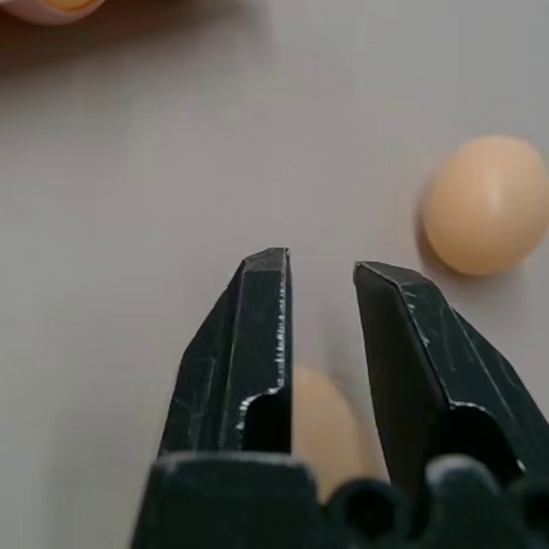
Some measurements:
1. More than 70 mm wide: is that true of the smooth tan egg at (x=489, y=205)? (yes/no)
no
